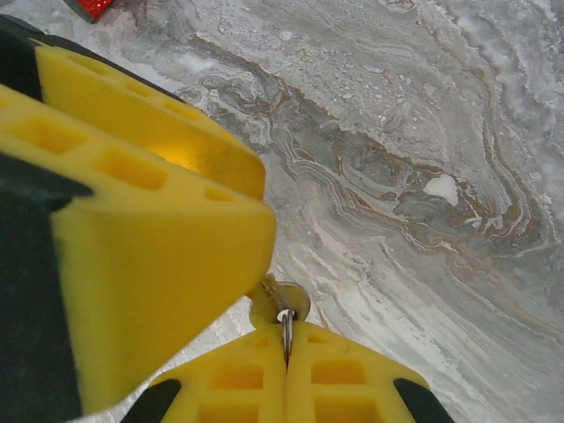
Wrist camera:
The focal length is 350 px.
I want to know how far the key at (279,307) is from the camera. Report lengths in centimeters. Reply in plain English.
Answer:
Depth: 10.3 centimetres.
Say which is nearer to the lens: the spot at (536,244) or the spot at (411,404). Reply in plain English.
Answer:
The spot at (411,404) is in front.
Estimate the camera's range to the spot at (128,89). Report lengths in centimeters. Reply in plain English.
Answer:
About 8.4 centimetres.
